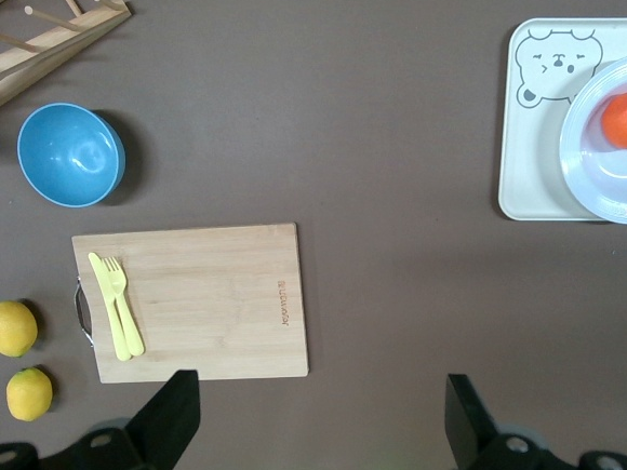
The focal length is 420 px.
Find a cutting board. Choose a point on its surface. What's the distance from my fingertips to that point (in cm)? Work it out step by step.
Where the fingertips would meet: pixel (323, 397), depth ≈ 16.4 cm
Cutting board: pixel (214, 296), depth ≈ 62.2 cm
Forward = object depth - fingertip depth = 62.2 - 16.4 = 45.8 cm
Right of the fingertips ≈ -19.0 cm
Down from the fingertips ≈ 2.3 cm
Straight-line distance = sqrt(forward^2 + right^2 + down^2) = sqrt(45.8^2 + (-19.0)^2 + 2.3^2) = 49.6 cm
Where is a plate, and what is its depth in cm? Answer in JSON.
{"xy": [625, 186], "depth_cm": 58.9}
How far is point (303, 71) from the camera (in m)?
0.568
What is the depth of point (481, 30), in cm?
55.3
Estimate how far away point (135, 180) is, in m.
0.602
